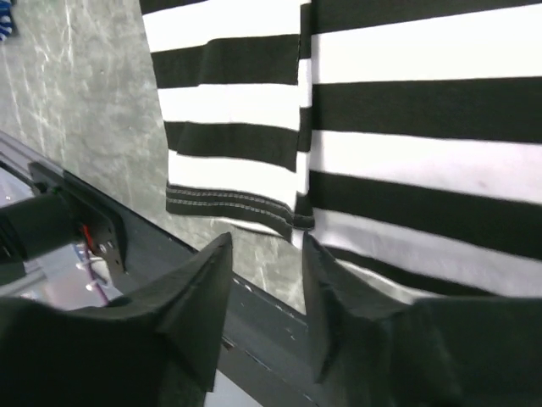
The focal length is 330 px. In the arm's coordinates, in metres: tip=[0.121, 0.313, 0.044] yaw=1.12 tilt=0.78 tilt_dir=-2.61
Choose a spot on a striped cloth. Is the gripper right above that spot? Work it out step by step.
Striped cloth: pixel (390, 143)
Where the gripper would land: (292, 225)
Error right in the picture ≈ 0.038 m
Error up in the picture ≈ 0.046 m
Picture right, in the arm's axes = (cos(yaw), sin(yaw)) = (cos(1.12), sin(1.12)) = (0.436, 0.900)
Picture up, in the arm's axes = (-sin(yaw), cos(yaw)) = (-0.900, 0.436)
Move = error right × picture right + error up × picture up = 0.038 × (0.436, 0.900) + 0.046 × (-0.900, 0.436) = (-0.025, 0.054) m
New position = tip + move = (0.121, 0.313) + (-0.025, 0.054) = (0.096, 0.367) m
Distance to move = √((-0.025)² + 0.054²) = 0.060 m
Lined up (within 0.02 m)? 0.060 ≥ 0.02, so no
